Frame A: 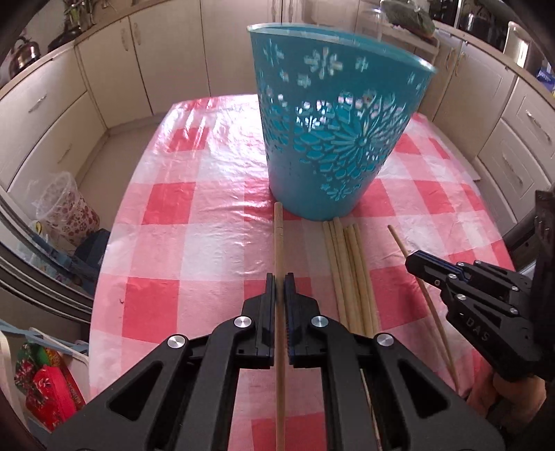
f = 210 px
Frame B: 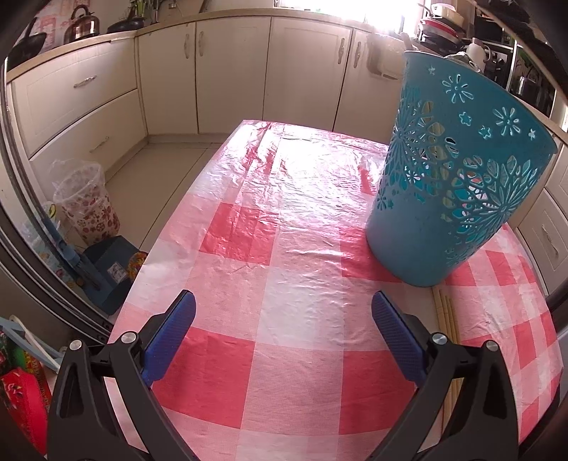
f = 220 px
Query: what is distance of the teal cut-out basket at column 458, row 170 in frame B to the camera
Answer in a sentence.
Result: Looking through the camera, the teal cut-out basket at column 458, row 170 in frame B is about 8.5cm away.
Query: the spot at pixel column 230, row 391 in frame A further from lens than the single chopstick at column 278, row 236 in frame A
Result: no
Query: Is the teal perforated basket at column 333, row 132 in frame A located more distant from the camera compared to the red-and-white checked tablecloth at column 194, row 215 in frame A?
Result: no
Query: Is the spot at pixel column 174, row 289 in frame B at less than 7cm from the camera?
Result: no
